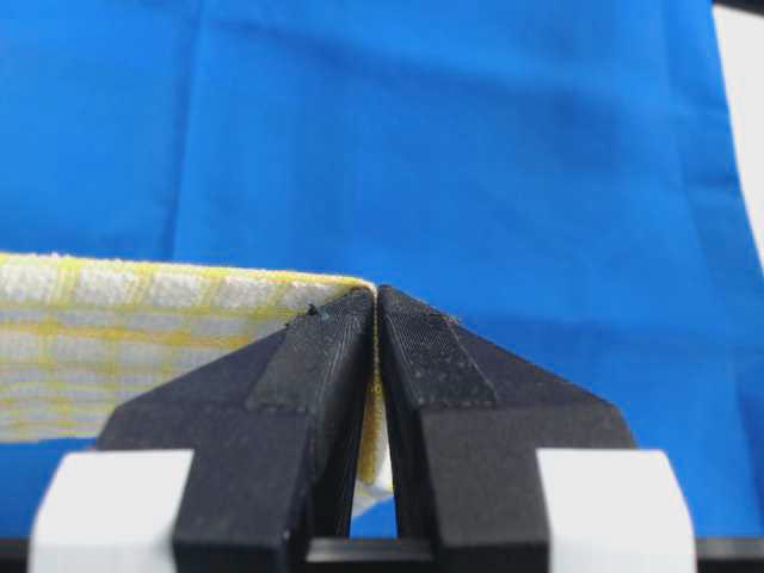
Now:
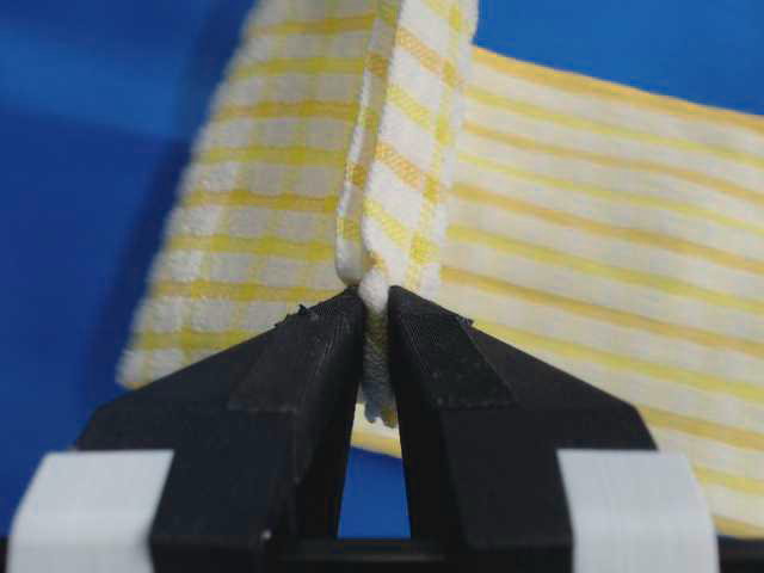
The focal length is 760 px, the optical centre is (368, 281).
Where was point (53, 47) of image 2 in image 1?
out of view
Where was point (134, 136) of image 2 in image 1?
out of view
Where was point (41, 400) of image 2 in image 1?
out of view
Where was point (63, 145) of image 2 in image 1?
out of view
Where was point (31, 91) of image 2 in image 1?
out of view
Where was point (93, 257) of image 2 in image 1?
out of view
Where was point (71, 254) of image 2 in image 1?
out of view
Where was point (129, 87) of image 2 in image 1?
out of view
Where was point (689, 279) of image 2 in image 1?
out of view
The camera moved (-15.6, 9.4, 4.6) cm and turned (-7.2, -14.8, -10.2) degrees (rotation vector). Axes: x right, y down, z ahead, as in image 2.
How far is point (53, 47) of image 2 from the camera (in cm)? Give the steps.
In image 1: out of view, so can't triangulate
Estimated depth ≈ 24.9 cm
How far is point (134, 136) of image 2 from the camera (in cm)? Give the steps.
In image 1: out of view, so can't triangulate
Estimated depth ≈ 24.3 cm
